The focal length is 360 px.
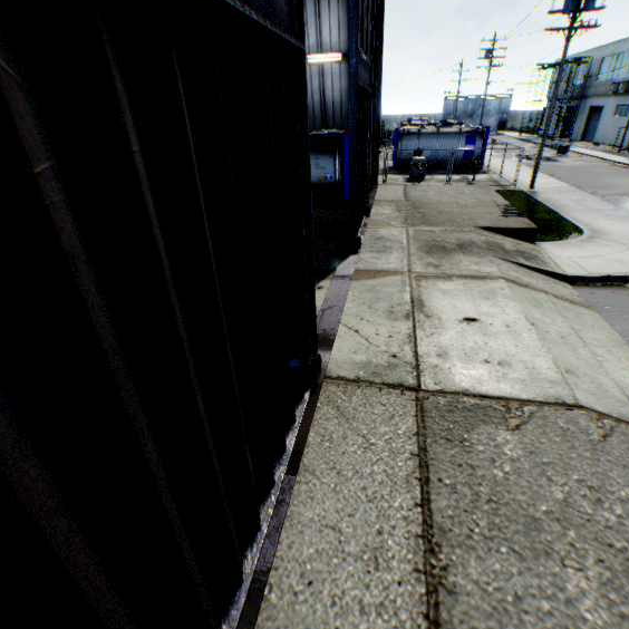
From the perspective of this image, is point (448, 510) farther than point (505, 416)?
No

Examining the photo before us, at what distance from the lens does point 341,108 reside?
58.0 ft

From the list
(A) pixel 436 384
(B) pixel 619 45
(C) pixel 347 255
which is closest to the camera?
(A) pixel 436 384

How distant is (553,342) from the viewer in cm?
650

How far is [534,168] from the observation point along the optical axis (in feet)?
64.8

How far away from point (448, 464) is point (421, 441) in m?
0.43

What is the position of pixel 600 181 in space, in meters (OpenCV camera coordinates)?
(18.60, -8.65, 22.62)

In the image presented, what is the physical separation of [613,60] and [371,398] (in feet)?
177

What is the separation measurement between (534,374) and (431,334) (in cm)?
180

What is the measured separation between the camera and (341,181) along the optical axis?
16175mm

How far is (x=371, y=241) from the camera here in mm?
11620

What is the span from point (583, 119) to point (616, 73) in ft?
20.8

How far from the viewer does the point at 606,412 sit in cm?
507

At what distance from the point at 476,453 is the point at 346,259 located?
6.72 m

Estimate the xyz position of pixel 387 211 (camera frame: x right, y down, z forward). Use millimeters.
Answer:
(3130, -4375, 14969)

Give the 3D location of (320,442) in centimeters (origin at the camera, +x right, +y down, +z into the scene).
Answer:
(9, 166, 469)

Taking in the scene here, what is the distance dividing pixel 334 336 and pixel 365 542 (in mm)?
3662

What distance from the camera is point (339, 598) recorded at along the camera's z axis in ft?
10.5

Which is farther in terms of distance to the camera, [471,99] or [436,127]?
[471,99]

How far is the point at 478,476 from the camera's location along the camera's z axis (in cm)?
416

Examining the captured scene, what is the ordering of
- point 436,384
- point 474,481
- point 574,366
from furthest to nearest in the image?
1. point 574,366
2. point 436,384
3. point 474,481

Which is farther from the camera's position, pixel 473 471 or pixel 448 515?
pixel 473 471

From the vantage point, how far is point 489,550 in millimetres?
3479
